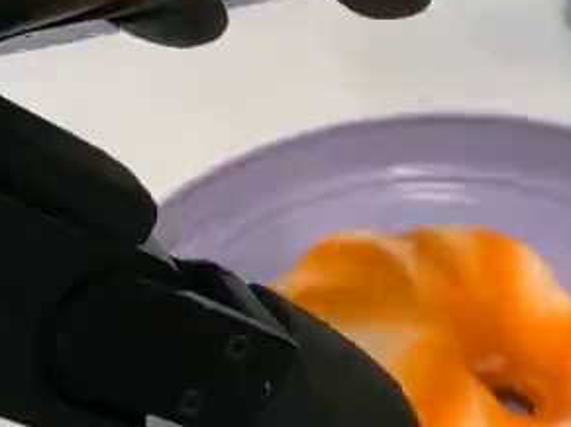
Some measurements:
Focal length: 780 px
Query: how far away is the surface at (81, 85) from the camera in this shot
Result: Somewhere near 41.3 centimetres.
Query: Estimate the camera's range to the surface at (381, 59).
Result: That's 38.6 centimetres.
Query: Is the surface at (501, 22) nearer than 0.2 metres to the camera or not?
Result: no
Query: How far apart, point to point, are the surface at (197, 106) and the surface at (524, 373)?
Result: My estimate is 23.1 centimetres.
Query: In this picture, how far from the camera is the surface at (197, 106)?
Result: Somewhere near 37.6 centimetres.
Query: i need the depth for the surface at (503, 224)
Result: Somewhere near 26.1 centimetres.
